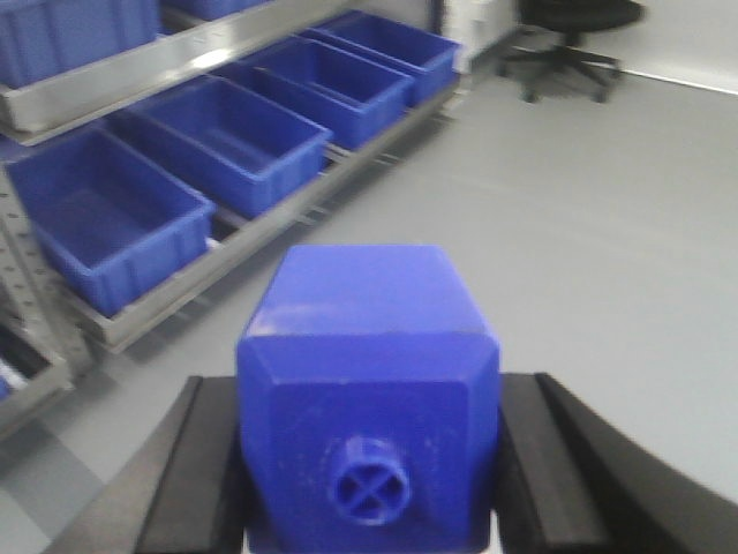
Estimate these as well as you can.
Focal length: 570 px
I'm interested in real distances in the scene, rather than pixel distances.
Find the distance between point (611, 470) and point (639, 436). 1.33 m
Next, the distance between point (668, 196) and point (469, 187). 0.66 m
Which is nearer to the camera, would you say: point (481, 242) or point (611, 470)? point (611, 470)
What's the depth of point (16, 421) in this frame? 1.31 m
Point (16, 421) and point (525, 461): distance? 1.52 m
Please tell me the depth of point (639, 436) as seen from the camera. 1.23 m
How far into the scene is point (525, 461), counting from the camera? 0.09 m
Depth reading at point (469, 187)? 2.07 m
